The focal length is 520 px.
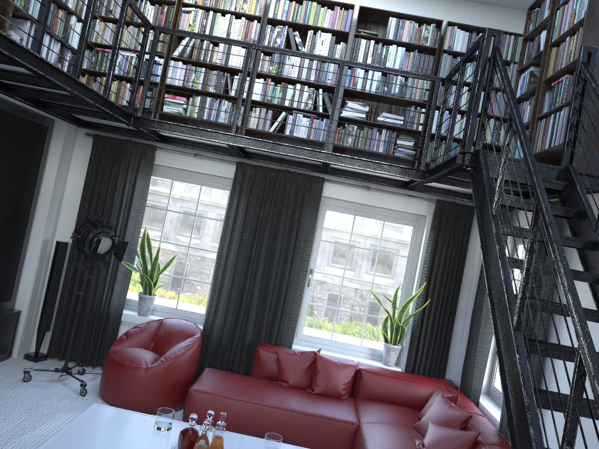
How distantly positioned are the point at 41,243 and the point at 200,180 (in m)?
1.72

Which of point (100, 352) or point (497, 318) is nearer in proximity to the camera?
point (497, 318)

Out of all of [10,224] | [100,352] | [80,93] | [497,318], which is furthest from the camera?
[100,352]

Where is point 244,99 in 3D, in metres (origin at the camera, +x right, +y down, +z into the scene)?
(-0.56, -1.06, 5.24)

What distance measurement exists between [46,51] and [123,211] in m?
1.78

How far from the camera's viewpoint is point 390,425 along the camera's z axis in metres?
4.24

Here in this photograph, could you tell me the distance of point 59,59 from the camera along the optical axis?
4484 millimetres

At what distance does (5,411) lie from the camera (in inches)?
158

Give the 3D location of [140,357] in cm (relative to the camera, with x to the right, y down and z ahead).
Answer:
(-141, 136, 457)

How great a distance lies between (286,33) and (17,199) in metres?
3.07

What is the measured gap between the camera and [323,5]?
5.39 m

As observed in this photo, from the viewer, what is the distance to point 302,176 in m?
5.35

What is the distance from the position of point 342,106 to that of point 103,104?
247 cm

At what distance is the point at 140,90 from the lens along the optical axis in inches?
208

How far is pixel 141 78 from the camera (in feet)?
17.3

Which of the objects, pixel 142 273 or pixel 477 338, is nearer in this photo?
pixel 477 338

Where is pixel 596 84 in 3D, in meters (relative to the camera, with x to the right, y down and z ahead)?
(1.80, -0.72, 3.13)

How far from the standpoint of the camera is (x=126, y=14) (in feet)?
13.3

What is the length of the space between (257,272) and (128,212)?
58.2 inches

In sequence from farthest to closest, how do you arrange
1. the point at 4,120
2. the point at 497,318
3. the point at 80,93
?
the point at 4,120, the point at 80,93, the point at 497,318

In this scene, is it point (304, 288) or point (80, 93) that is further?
point (304, 288)

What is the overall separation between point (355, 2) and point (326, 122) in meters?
1.41

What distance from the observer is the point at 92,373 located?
517cm
